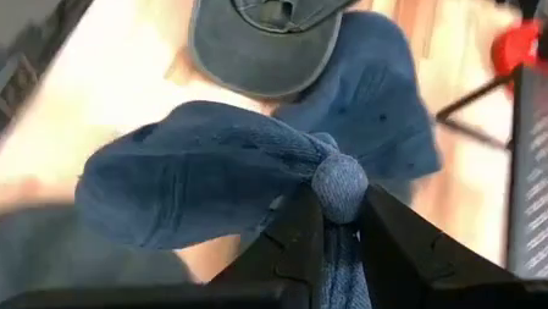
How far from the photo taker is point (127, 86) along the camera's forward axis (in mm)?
433

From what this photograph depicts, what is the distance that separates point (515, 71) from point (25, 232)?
483mm

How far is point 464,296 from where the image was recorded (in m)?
0.048

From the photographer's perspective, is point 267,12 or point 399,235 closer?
point 399,235

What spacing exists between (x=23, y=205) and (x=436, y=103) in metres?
0.488

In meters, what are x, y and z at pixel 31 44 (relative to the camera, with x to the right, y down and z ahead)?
(-0.232, -0.106, 0.391)

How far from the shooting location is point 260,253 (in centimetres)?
6.8

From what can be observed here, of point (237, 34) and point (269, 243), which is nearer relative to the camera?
point (269, 243)

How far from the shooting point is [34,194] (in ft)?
1.261

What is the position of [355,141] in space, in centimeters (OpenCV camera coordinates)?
(10.0, -1.7, 47.1)

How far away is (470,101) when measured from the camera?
533 mm

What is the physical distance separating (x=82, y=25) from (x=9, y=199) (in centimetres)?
19.4

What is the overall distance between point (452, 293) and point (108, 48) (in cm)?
45.8

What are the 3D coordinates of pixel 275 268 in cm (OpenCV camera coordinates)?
(0.0, 1.8, 6.3)

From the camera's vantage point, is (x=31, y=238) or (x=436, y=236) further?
(x=31, y=238)

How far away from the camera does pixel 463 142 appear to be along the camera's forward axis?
20.46 inches

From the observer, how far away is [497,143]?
0.533 meters

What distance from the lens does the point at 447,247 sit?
0.219 feet

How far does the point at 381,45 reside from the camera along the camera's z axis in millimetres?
477

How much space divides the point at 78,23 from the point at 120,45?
0.049m

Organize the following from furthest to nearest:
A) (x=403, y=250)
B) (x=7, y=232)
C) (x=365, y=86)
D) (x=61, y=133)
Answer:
1. (x=365, y=86)
2. (x=61, y=133)
3. (x=7, y=232)
4. (x=403, y=250)

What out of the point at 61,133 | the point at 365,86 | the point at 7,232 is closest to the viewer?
the point at 7,232

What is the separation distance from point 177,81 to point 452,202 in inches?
14.39
